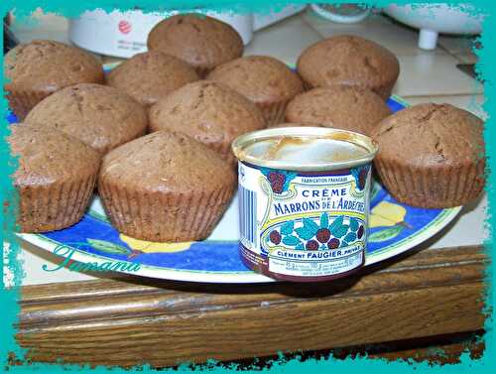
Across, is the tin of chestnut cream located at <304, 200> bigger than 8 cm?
Nope

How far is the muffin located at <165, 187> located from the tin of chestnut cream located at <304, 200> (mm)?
The distance from the muffin located at <165, 187> to the tin of chestnut cream located at <304, 200> is 71 mm.

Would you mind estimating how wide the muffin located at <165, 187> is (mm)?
From the image, the width of the muffin located at <165, 187> is estimated at 59 mm.

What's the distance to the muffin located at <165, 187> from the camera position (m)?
The estimated depth of the muffin located at <165, 187> from the camera is 0.441 m.

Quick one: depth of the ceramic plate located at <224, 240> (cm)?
The range from the camera to the ceramic plate located at <224, 240> is 45.3 cm.

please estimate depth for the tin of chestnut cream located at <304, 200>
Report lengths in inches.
The distance between the lens and the tin of chestnut cream located at <304, 200> is 15.7 in.

